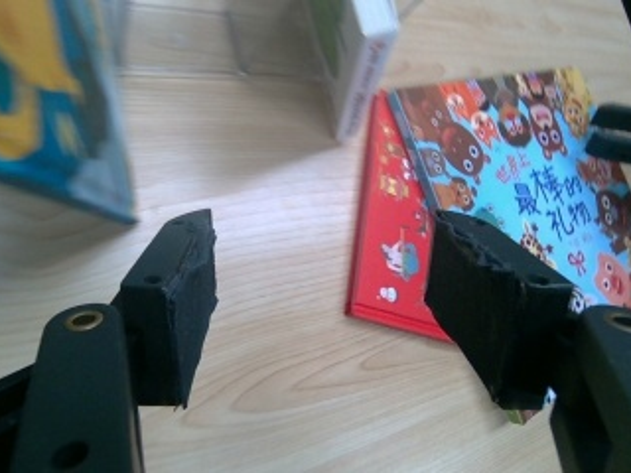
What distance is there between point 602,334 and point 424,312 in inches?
9.46

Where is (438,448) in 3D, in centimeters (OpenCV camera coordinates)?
(8.2, 14.3, 29.5)

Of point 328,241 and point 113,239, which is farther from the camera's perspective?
point 328,241

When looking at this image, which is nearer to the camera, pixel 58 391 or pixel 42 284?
pixel 58 391

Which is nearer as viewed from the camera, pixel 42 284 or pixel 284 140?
pixel 42 284

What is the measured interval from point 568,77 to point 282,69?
321 mm

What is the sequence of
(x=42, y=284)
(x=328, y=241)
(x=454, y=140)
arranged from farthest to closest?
1. (x=454, y=140)
2. (x=328, y=241)
3. (x=42, y=284)

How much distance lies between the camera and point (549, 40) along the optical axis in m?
0.496

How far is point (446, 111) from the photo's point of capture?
0.347 metres

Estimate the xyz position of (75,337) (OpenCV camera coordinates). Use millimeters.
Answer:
(-37, 16, 63)

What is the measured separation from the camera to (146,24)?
0.259 m

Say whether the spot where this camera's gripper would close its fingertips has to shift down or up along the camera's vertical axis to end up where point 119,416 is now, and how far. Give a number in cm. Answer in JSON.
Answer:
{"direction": "down", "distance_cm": 2.0}

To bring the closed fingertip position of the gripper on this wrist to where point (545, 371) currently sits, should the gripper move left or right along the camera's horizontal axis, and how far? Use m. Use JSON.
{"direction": "right", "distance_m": 0.040}

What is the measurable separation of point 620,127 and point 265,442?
428 mm

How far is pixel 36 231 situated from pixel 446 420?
283mm

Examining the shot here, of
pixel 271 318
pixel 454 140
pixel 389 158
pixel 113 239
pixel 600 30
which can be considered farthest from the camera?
pixel 600 30

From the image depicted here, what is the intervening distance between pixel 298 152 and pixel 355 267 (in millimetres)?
87

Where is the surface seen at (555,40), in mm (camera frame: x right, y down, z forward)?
(268, -221, 503)

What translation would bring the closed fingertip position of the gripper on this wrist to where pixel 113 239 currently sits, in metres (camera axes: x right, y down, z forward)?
(-0.109, 0.000, 0.110)

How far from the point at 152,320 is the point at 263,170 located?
213mm

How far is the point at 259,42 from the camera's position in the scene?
298 millimetres

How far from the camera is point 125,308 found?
7.2 centimetres

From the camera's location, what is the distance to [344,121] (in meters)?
0.274

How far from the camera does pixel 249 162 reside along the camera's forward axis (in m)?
0.274

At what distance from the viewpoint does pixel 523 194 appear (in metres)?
0.372

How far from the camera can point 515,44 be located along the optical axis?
0.462 meters

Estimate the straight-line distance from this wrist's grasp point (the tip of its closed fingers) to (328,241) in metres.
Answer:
0.178
